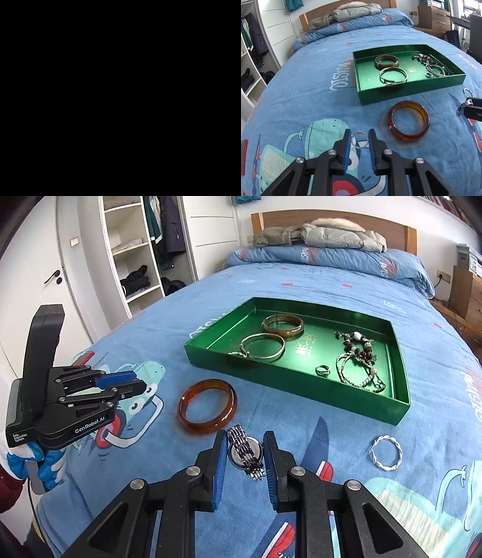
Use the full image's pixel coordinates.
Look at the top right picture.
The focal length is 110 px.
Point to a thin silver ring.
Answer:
(359,140)

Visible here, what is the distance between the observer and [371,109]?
20.3cm

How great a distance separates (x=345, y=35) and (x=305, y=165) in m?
0.990

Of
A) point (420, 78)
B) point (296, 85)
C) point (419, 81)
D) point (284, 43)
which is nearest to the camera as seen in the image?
point (419, 81)

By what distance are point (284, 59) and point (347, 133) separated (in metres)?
1.610

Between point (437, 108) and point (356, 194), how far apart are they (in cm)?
20.7

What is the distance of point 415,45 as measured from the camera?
0.336 metres

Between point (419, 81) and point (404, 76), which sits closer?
point (419, 81)

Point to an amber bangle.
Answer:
(409,120)

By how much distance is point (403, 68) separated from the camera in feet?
0.912

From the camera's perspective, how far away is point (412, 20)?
139.1 centimetres

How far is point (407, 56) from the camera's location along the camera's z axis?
13.00 inches

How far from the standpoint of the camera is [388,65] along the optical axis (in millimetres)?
279

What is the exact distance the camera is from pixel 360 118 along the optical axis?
19.4 centimetres

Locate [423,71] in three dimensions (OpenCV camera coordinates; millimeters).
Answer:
(172, -76, 255)

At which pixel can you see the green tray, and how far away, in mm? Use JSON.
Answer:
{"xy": [413, 89], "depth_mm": 197}

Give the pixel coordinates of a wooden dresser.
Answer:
[434,20]

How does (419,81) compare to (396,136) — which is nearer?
(396,136)

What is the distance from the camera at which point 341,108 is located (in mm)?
216

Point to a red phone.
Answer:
[241,157]

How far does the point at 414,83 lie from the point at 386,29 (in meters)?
0.883

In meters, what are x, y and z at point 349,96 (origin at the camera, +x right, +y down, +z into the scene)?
(-0.027, -0.004, 0.236)
